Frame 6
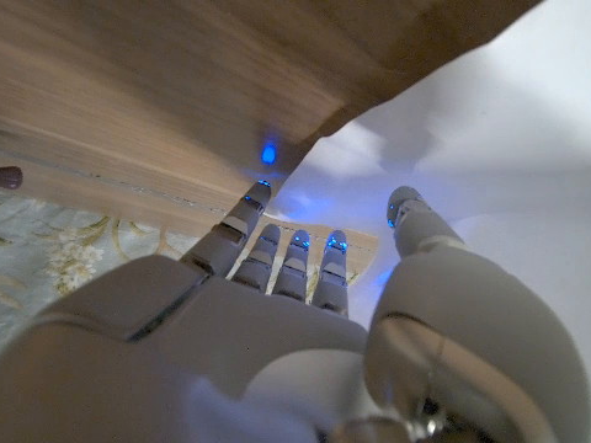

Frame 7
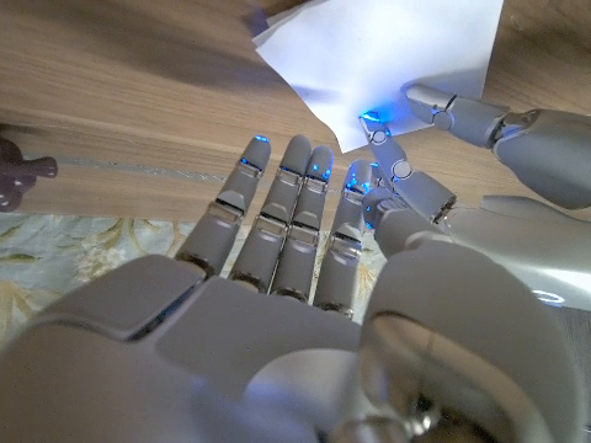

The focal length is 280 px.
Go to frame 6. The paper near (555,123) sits 3.8in from the camera.
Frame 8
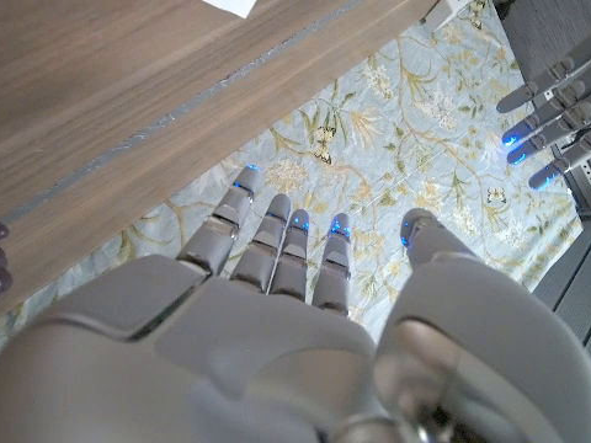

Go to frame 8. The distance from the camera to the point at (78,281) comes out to 19.4in.
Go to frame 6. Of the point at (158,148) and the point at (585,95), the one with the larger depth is the point at (158,148).
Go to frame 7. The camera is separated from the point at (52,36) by 5.9in.
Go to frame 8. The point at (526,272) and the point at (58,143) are 43.0in apart.
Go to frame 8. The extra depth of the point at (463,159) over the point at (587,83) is 21.3in.
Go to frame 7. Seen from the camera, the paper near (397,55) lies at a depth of 6.1in.
